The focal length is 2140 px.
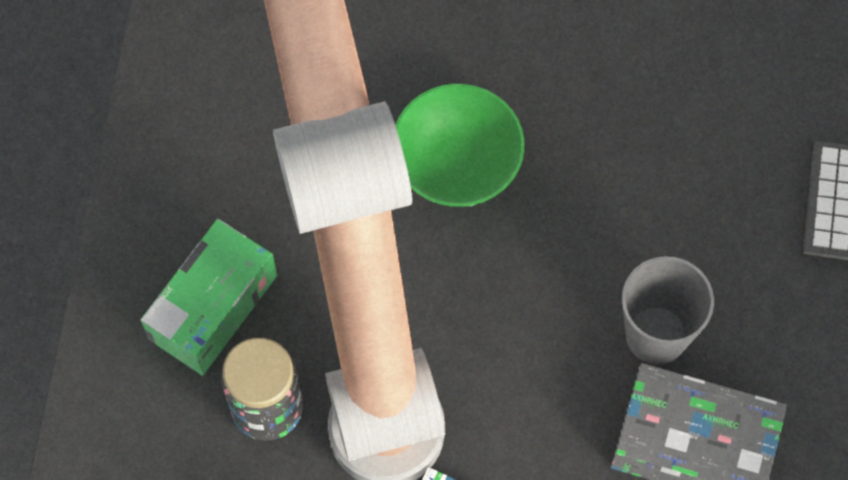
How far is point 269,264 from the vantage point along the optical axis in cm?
217.4

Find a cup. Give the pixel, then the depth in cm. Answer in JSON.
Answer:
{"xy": [665, 308], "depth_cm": 220.5}

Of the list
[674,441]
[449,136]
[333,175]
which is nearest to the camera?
[333,175]

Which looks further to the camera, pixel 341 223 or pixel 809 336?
pixel 809 336

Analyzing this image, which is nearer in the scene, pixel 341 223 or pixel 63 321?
pixel 341 223

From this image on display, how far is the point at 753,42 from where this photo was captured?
2317 millimetres

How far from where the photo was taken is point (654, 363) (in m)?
2.186

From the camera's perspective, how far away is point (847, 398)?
217.8 cm

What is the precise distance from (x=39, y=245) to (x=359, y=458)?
1.249 metres

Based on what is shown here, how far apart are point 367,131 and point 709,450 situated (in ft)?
1.850

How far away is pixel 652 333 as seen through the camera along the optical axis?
2198 millimetres

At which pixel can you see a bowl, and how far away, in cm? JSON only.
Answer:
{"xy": [460, 144], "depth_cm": 227.2}

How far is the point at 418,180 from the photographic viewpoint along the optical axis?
2.243 meters

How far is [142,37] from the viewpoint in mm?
2320

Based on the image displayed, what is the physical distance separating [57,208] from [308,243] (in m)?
1.113

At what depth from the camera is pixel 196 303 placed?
84.34 inches

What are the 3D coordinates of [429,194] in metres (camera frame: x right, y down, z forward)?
(0.006, -0.047, 2.230)

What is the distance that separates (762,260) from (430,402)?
0.421 meters

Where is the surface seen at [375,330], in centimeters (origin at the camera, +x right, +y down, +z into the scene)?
(-4.3, 8.1, 191.3)
